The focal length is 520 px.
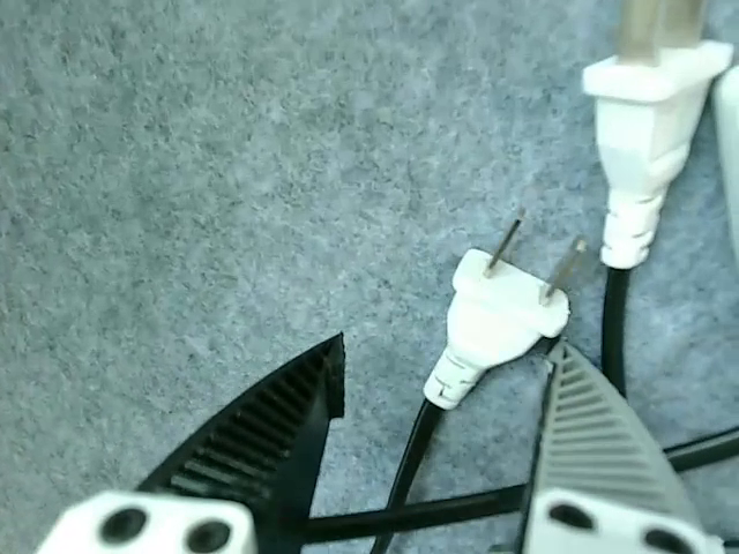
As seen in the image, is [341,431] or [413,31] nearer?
[413,31]

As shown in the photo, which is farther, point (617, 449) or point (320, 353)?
point (320, 353)

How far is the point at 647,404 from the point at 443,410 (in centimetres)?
4.5

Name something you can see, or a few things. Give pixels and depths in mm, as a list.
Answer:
- loose white two-prong plug (502, 312): 113 mm

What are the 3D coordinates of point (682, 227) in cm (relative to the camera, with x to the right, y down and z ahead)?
(6.0, -1.0, 10.0)

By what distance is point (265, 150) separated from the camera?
0.122m

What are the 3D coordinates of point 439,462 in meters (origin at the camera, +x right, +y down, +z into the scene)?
(0.018, 0.048, 0.137)

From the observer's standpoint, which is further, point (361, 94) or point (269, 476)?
point (361, 94)

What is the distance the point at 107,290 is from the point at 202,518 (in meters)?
0.102

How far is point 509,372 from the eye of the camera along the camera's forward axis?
4.78 inches

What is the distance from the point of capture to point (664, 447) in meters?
0.116

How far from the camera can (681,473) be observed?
117 millimetres

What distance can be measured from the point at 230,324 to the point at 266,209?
0.036 meters

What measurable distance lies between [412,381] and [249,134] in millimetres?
71

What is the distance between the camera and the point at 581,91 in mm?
97

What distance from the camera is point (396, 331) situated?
0.128 metres

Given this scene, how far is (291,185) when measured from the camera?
0.402 ft

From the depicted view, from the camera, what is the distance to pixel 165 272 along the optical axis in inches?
5.68
